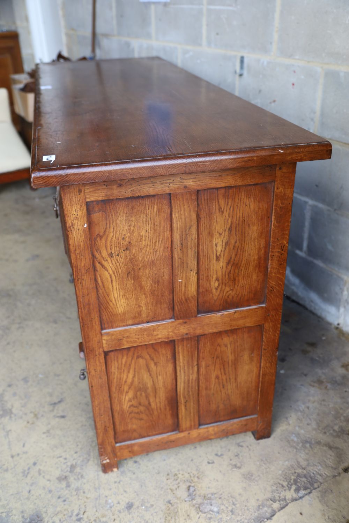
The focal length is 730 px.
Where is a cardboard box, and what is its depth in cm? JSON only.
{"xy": [22, 97], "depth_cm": 396.4}
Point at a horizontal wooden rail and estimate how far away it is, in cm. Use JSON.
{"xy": [179, 182], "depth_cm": 168.3}
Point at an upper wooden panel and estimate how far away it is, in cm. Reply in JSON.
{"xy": [151, 125], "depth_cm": 188.9}
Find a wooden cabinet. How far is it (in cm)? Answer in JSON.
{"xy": [170, 246], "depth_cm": 176.4}
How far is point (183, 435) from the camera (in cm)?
199.7
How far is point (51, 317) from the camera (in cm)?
270.1
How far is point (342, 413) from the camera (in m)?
2.146
